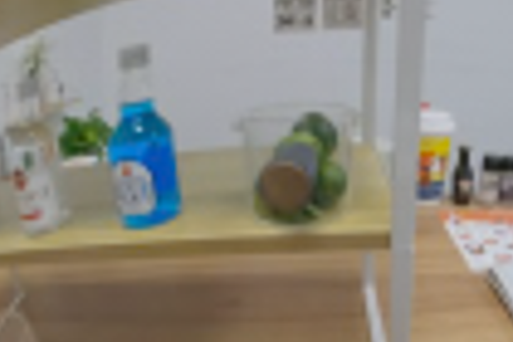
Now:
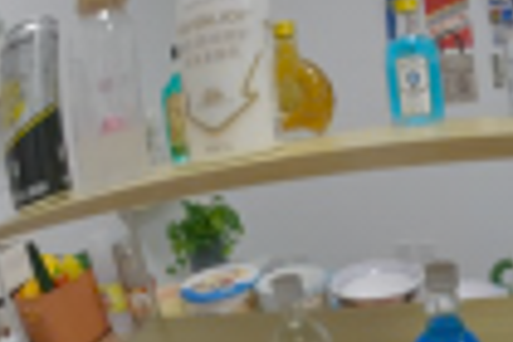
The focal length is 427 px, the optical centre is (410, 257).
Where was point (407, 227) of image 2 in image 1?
hidden
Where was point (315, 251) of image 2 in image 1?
hidden
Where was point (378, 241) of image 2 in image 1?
hidden
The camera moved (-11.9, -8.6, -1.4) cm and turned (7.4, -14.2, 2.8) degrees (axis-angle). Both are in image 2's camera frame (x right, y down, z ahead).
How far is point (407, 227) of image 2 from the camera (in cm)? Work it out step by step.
Match in image 1: hidden, so can't triangulate
Depth ≈ 207.9 cm
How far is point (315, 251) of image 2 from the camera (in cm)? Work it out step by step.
Match in image 1: hidden, so can't triangulate
Depth ≈ 213.5 cm
